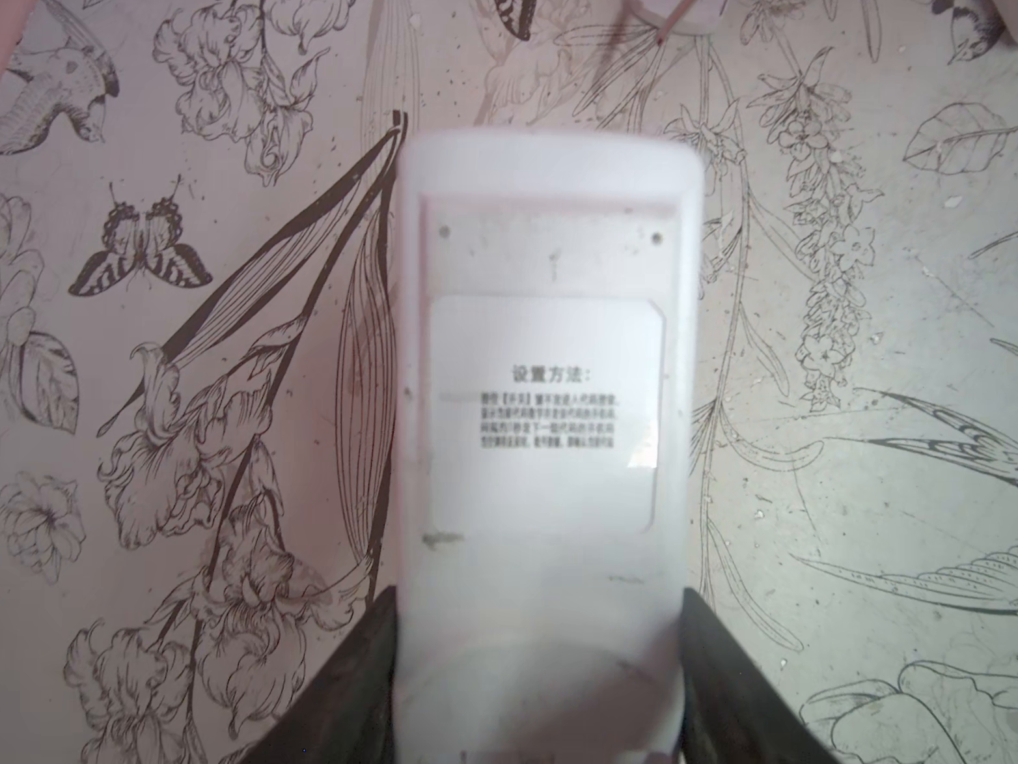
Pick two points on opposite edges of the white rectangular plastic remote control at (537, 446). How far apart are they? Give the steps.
Physical size ≈ 5.3 cm
Opposite edges: (394, 445), (688, 448)
Size in the image = √((688 − 394)² + (448 − 445)²) = 294 px
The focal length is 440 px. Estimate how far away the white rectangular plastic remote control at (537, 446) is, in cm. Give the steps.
Depth = focal length × physical size ÷ size in the image = 440 × 5.3 ÷ 294 = 7.9 cm
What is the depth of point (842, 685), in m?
0.20
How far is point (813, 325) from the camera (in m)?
0.21
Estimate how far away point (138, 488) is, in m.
0.25
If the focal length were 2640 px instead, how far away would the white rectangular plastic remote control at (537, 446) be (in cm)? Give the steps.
Depth = focal length × physical size ÷ size in the image = 2640 × 5.3 ÷ 294 = 47.6 cm
